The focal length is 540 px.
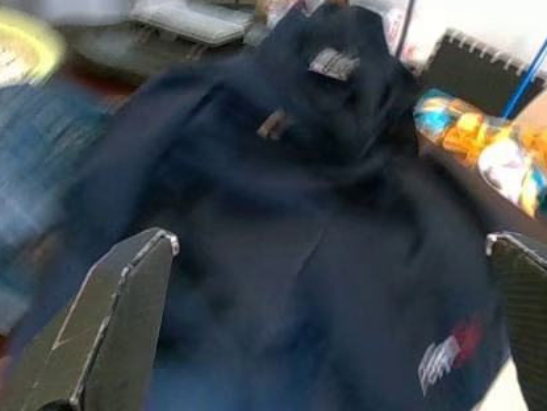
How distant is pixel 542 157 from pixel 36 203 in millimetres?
782

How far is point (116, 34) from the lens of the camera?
0.80m

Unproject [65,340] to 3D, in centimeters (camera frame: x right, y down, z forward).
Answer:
(-2.8, 1.8, 7.5)

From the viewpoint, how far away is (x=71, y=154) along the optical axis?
1.106ft

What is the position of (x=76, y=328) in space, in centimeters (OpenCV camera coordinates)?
(-2.7, 1.7, 7.7)

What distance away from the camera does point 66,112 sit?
359mm

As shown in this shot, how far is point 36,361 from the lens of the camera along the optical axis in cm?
7.3

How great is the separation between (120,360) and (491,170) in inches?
31.84

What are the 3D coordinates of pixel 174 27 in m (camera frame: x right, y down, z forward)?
(-0.146, -0.264, 0.787)

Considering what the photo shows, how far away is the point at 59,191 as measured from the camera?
12.33 inches

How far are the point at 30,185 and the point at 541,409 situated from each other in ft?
0.94

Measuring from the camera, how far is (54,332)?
7.8 cm

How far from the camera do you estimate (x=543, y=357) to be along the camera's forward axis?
0.09m

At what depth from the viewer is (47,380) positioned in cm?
7.0

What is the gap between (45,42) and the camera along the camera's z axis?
0.50 m
